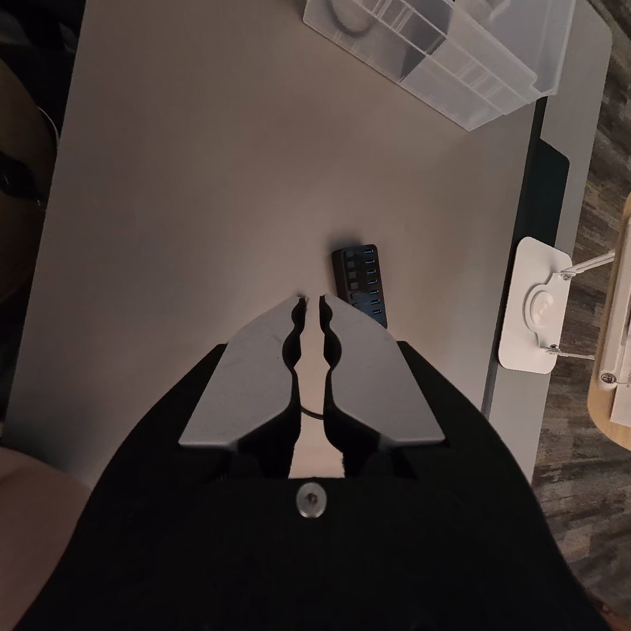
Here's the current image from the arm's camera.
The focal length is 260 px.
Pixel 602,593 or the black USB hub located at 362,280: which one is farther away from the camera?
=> pixel 602,593
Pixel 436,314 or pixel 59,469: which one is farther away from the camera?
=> pixel 436,314
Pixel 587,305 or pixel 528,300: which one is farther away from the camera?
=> pixel 587,305
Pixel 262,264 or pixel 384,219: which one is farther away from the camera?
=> pixel 384,219
